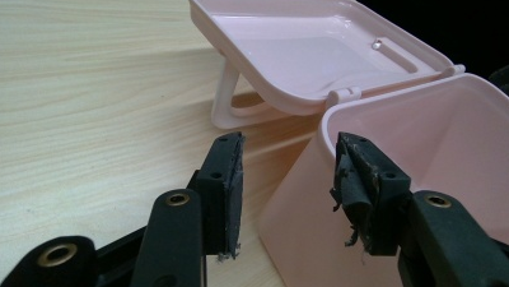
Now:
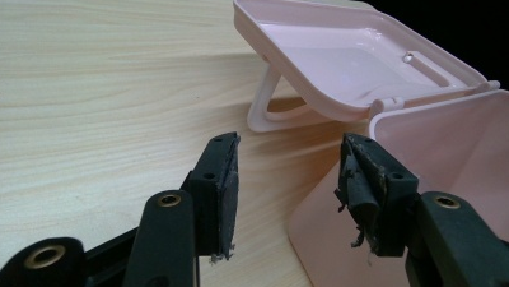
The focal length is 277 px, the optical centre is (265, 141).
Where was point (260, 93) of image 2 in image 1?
[221, 89]
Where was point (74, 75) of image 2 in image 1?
[24, 80]
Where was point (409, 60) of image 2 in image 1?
[378, 47]
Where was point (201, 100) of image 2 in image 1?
[166, 98]
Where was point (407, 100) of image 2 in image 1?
[365, 89]
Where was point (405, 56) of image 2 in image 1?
[374, 43]
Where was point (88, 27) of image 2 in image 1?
[40, 27]
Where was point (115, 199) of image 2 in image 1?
[72, 209]
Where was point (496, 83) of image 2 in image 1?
[461, 67]
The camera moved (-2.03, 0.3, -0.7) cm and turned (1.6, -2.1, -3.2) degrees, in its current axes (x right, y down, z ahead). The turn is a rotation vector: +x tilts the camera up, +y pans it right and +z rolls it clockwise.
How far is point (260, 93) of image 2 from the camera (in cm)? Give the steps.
Match in image 1: (221, 89)
Lens distortion: small
Without the rotation = (221, 89) rotated by (-1.6, 2.1, 3.2) degrees = (234, 95)
Parallax in x = 234 − 260 = -26 px
Pixels from centre = 234 − 265 = -31 px
Depth = (focal length × move right − pixels from centre × move ahead) / parallax = (277 × (-2.03) − (-31) × (-0.7)) / (-26) = (-562.31 − 21.7) / (-26) = -584.01 / (-26) = 22.5 cm
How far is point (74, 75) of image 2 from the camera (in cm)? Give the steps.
Match in image 1: (24, 80)
Lens distortion: small
Without the rotation = (24, 80) rotated by (-1.6, 2.1, 3.2) degrees = (46, 77)
Parallax in x = 46 − 74 = -28 px
Pixels from centre = 46 − 265 = -219 px
Depth = (focal length × move right − pixels from centre × move ahead) / parallax = (277 × (-2.03) − (-219) × (-0.7)) / (-28) = (-562.31 − 153.3) / (-28) = -715.61 / (-28) = 25.6 cm
